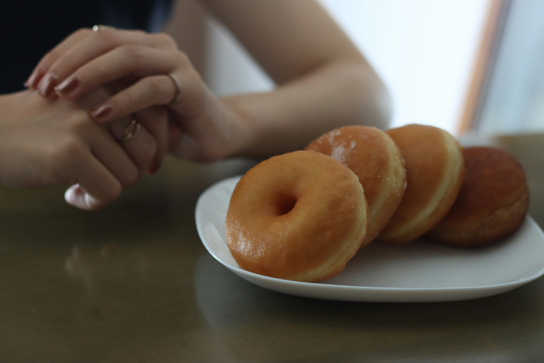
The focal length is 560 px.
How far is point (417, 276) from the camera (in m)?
0.366
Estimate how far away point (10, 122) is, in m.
0.438
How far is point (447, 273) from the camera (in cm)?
37.1
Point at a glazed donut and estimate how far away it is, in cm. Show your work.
Pixel: (297, 218)
Opposite edges: (227, 237), (363, 198)
Size in pixels = √((363 - 227)² + (237 - 198)²) = 141 px
Physical size ≈ 8.7 cm
Distance from the camera = focal length · physical size / size in pixels = 560 · 8.7 / 141 = 34.6 cm
